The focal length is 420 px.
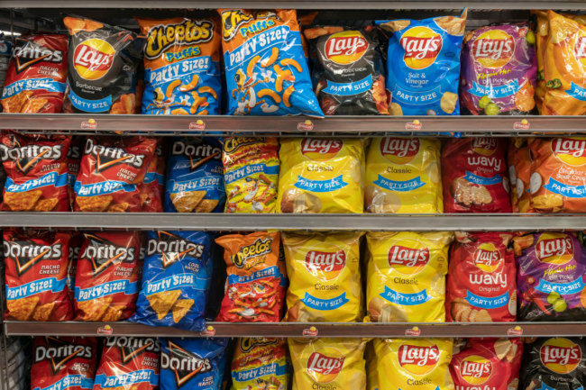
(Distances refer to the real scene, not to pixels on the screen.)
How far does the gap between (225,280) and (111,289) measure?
50 cm

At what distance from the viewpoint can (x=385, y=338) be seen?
1.73 metres

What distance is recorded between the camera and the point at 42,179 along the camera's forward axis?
1.66 meters

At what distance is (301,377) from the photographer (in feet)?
5.69

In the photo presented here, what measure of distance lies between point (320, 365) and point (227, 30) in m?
1.39

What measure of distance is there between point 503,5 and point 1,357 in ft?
8.00

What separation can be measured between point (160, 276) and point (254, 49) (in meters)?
0.97

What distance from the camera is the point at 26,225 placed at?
162cm

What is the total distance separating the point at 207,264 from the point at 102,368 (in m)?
0.61

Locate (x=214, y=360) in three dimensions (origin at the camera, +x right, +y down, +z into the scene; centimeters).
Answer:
(-34, 72, 179)

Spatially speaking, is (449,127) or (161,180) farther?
(161,180)

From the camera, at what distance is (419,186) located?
1753 mm

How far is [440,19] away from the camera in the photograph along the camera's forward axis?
5.24 ft

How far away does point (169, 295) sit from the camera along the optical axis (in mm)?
1677

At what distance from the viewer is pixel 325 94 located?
162cm

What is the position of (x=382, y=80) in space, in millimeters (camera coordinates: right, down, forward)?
(356, -454, 1648)

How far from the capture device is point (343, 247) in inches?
67.4

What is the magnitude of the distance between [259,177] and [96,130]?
0.65 metres

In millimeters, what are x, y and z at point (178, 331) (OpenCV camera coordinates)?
(-467, 556, 1688)
